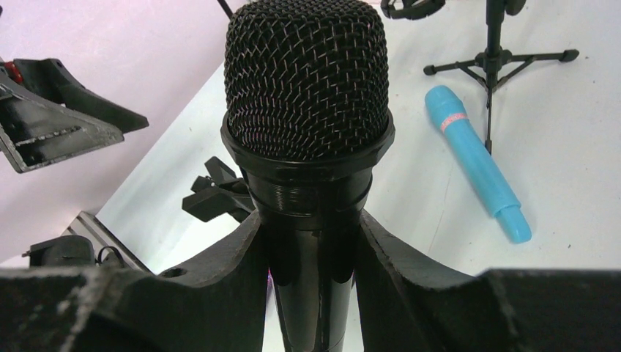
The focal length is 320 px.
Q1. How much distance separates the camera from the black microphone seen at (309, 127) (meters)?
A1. 0.077 meters.

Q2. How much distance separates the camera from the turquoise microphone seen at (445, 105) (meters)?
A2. 0.424 meters.

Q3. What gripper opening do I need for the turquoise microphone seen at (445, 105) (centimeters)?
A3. 3.2 centimeters.

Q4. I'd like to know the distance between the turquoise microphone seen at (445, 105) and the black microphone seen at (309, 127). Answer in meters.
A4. 0.401 meters.

